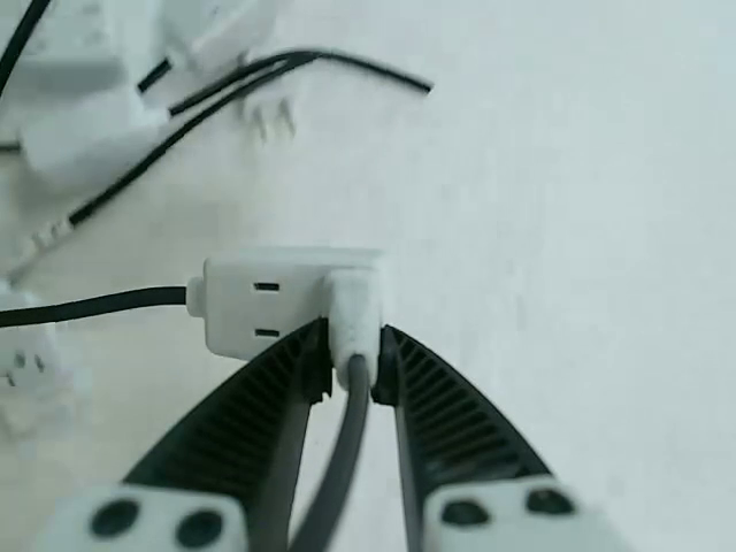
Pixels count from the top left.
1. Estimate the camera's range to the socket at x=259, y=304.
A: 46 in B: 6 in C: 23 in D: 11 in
B
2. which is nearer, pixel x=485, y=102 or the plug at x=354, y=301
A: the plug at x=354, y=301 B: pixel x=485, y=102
A
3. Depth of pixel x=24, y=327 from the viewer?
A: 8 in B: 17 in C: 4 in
A
